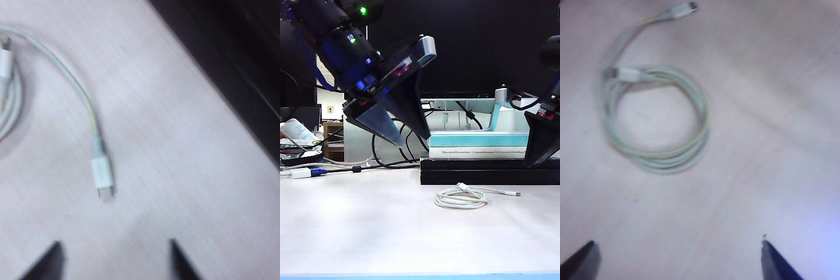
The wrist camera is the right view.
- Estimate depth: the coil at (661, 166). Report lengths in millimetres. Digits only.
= 196
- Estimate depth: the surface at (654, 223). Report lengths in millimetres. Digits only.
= 188
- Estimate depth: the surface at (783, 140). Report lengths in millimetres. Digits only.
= 220
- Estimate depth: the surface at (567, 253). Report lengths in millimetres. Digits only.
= 174
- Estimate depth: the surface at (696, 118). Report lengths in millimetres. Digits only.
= 209
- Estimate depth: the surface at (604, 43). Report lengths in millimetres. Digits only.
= 208
